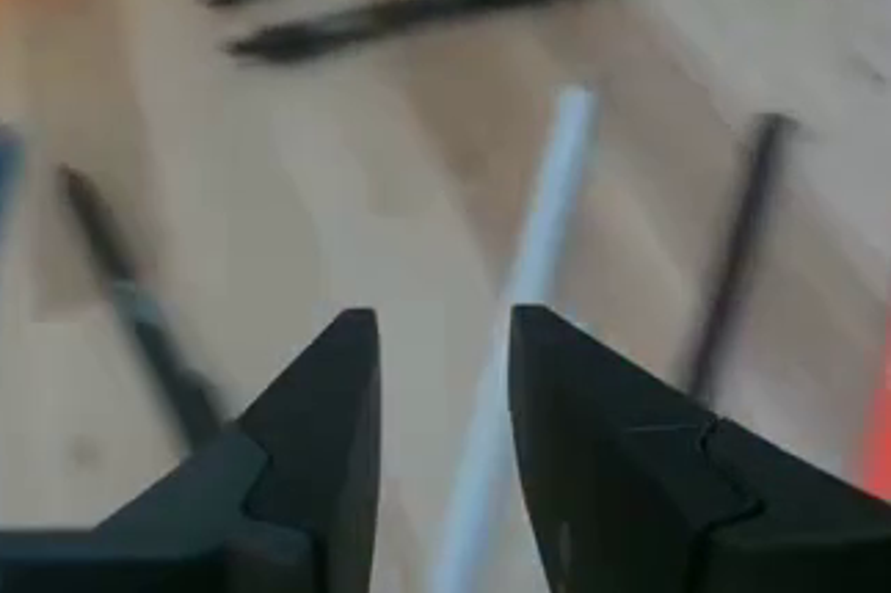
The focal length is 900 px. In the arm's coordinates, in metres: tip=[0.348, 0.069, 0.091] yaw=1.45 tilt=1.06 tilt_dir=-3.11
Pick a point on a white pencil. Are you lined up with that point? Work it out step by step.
White pencil: pixel (470, 522)
Going straight down, the gripper lands at: (535, 582)
Gap right in the picture ≈ -0.013 m
Gap up in the picture ≈ 0.014 m
Picture right, in the arm's axes = (cos(yaw), sin(yaw)) = (cos(1.45), sin(1.45)) = (0.121, 0.993)
Picture up, in the arm's axes = (-sin(yaw), cos(yaw)) = (-0.993, 0.121)
Move = gap right × picture right + gap up × picture up = -0.013 × (0.121, 0.993) + 0.014 × (-0.993, 0.121) = (-0.015, -0.011) m
New position = tip + move = (0.348, 0.069) + (-0.015, -0.011) = (0.333, 0.058) m
Length of the move = √((-0.015)² + (-0.011)²) = 0.019 m
Lined up (within 0.02 m)? 0.019 < 0.02, so yes
